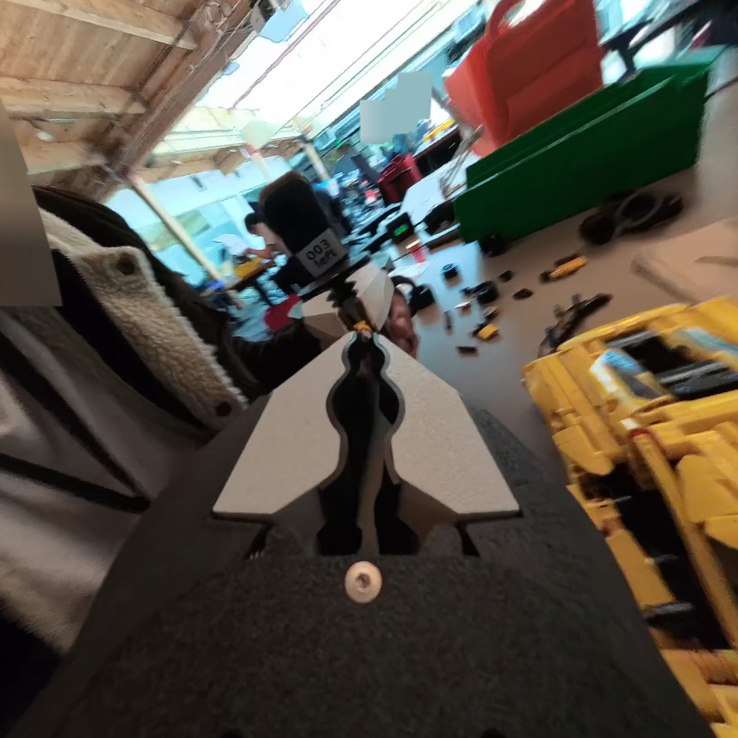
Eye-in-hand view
Measured from the camera, the spot at (477, 35) is 4.30 metres away.
Relative to the camera, the green bin near (579, 160) sits at a depth of 0.40 metres.
Of the two, the spot at (571, 682) and the spot at (401, 399), the farther is the spot at (401, 399).
The real-world distance between the green bin near (579, 160) and the spot at (216, 84) is approximately 6.04 metres.
Out of the spot at (396, 461) and the spot at (125, 160), the one further from the camera is the spot at (125, 160).
Depth-wise, of the spot at (383, 216) and the spot at (216, 84), the nearer is the spot at (383, 216).
